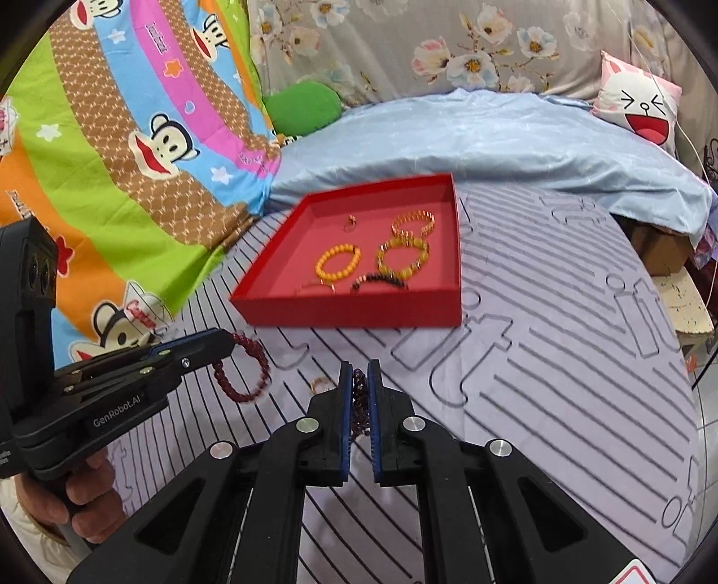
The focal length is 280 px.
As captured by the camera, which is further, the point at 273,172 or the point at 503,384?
the point at 273,172

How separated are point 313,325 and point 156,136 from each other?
2.084 ft

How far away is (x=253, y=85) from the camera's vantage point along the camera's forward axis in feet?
2.540

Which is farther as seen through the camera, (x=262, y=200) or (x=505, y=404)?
(x=262, y=200)

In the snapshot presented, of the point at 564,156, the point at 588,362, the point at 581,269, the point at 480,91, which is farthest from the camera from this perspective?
the point at 480,91

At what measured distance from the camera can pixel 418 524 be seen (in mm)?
137

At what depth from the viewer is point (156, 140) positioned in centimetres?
44.5

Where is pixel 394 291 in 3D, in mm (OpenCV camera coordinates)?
(26, -8, 217)

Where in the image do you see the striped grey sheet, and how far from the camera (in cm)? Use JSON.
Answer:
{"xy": [561, 382], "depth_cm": 16.8}

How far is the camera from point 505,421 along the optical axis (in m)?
0.168

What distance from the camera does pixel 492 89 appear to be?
83.6 centimetres

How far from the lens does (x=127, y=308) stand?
364 millimetres

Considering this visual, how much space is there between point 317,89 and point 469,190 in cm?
102.8

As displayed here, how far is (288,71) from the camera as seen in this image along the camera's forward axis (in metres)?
0.924

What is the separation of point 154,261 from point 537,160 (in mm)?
754

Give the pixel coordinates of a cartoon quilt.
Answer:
(112, 157)

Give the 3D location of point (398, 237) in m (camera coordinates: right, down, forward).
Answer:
(0.050, -0.085, 0.354)

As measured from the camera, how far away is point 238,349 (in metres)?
0.298

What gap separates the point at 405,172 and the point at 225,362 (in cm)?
45.6

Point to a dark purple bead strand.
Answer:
[359,406]
